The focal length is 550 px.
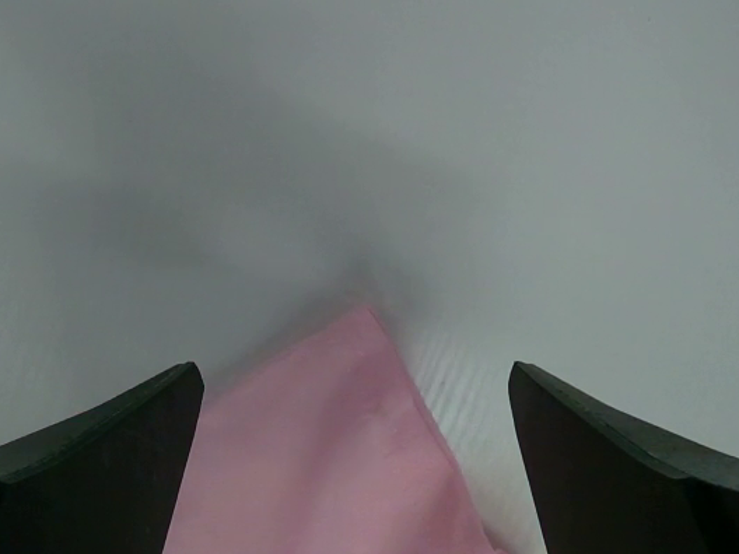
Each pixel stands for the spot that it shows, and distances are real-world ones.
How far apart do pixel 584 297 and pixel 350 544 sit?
124 millimetres

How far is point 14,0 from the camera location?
0.549 ft

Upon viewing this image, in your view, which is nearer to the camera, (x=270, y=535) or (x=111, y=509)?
(x=111, y=509)

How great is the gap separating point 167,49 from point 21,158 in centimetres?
5.6

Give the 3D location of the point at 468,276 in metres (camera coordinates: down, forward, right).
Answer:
(0.000, 0.192, 0.034)

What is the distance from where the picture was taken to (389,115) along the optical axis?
7.35 inches

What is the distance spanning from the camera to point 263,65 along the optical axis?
180 mm

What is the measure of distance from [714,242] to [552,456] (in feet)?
0.48

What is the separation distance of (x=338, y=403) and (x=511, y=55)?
135 mm

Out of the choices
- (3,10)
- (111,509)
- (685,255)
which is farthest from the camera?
(685,255)

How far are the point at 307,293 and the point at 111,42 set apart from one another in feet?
0.33

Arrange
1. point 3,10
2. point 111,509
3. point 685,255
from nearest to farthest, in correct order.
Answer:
point 111,509
point 3,10
point 685,255

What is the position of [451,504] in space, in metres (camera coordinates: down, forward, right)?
(0.083, 0.196, 0.030)

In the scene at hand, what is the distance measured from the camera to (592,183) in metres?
0.20

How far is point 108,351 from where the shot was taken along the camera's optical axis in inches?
6.76

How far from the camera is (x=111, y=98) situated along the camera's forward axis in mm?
172

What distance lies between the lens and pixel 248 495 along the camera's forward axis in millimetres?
182

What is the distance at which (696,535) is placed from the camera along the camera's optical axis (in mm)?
66

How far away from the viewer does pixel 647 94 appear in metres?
0.21

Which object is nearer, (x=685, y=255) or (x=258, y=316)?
(x=258, y=316)

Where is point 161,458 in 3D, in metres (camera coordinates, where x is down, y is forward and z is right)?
(0.039, 0.115, -0.045)

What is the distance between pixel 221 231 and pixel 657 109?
0.16m

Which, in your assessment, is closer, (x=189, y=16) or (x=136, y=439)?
(x=136, y=439)
